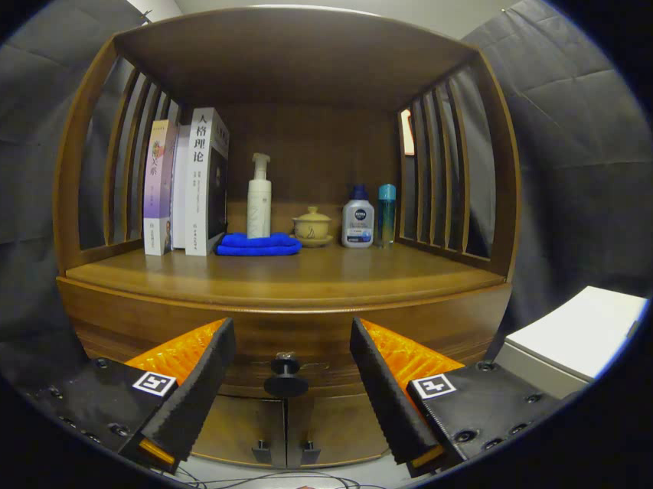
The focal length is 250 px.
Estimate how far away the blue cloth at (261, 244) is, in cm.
38.6
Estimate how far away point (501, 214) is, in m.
0.232
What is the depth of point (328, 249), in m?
0.439
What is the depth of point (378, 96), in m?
0.443
